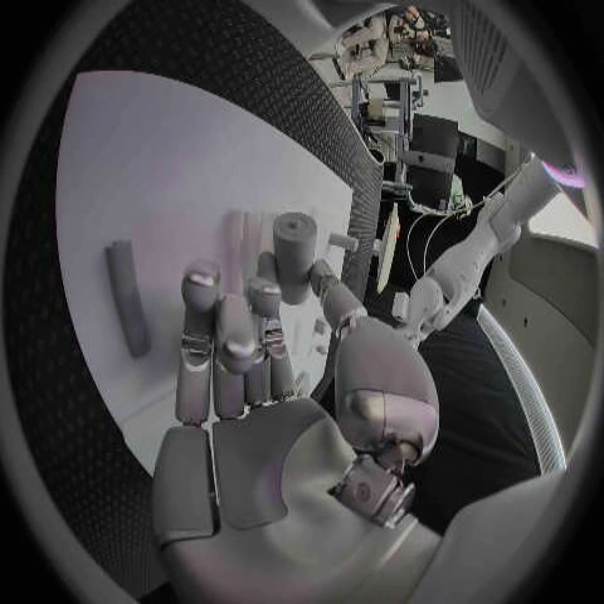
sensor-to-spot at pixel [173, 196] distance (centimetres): 7.8
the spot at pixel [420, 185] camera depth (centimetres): 93.8
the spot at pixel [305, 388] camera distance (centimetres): 34.9
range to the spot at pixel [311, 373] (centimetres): 36.5
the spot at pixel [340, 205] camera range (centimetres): 28.3
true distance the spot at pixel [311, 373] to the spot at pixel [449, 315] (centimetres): 34.2
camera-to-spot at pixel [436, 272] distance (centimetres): 33.1
